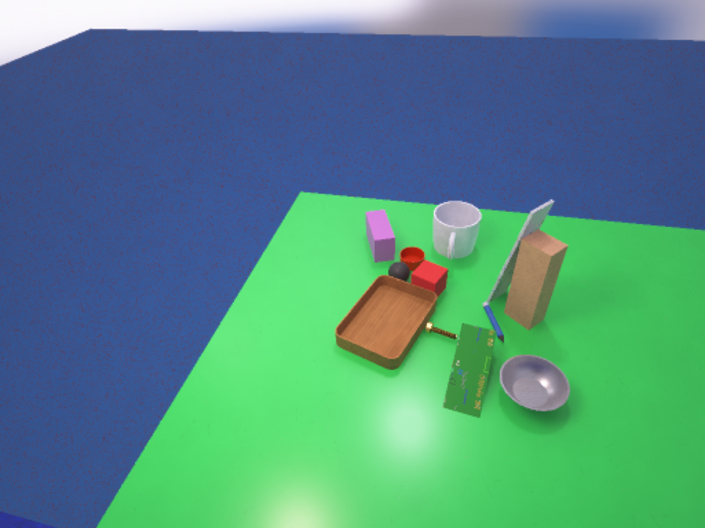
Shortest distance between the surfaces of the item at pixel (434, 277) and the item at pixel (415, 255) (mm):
25
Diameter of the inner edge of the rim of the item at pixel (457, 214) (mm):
89
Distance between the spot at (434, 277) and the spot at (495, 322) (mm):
133
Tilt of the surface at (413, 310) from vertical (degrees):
90
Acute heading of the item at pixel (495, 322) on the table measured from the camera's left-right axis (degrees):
83
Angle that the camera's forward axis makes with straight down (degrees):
49
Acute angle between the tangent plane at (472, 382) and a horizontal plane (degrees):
19
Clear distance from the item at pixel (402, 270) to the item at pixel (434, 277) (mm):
16
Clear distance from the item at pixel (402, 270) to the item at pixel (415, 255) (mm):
14
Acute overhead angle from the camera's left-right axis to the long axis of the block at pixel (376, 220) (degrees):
81
